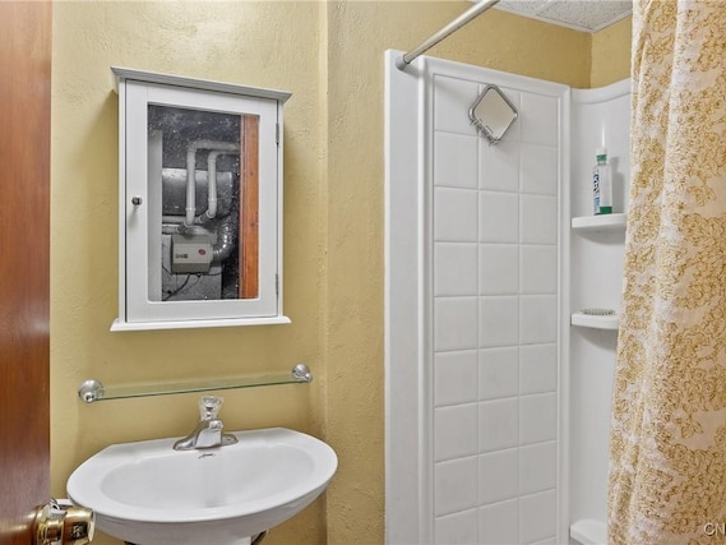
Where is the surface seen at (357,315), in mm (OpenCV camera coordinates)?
(-16, 127, 1459)

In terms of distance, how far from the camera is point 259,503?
40.5 inches

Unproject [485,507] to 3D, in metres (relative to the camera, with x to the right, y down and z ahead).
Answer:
(0.40, 0.76, 1.64)

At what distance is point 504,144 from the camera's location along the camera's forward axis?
5.48 feet

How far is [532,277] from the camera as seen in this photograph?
1.73 meters

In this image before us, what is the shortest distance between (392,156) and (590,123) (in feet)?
2.74

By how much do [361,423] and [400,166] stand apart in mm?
765

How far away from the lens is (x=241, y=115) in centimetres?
132

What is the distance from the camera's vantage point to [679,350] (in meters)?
0.72

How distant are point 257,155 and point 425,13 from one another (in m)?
0.71

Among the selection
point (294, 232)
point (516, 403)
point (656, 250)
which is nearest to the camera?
point (656, 250)

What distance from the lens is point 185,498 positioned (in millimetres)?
1231

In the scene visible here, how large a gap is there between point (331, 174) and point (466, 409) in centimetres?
85

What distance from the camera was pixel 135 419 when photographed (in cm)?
129

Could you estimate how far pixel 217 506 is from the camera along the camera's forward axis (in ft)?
4.12

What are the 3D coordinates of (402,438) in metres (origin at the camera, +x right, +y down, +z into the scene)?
(0.12, 0.50, 1.50)

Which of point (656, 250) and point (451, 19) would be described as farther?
point (451, 19)

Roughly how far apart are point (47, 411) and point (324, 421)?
908 mm

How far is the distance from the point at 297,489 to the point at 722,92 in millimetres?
1046

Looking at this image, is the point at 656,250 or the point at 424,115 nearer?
the point at 656,250

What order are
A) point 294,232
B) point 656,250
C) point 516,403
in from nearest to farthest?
1. point 656,250
2. point 294,232
3. point 516,403

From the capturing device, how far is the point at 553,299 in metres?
1.77
